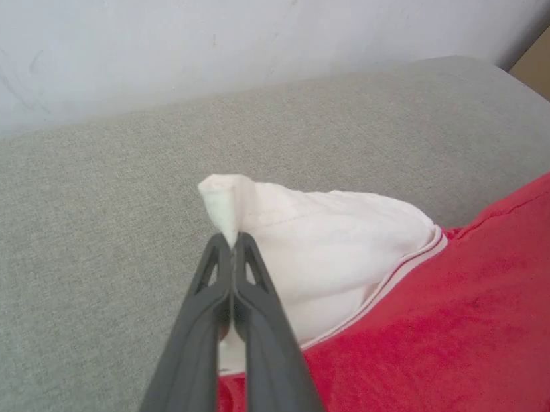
The range from the camera to the pale wall at pixel (85,32) is 34.2 cm.
From the lens, point (4,148) is about 26.6 cm away.
Between point (395,402) and point (336,150), the more distant from the lens is point (336,150).
Between point (52,162) and point (381,28), the one closer to the camera is point (52,162).
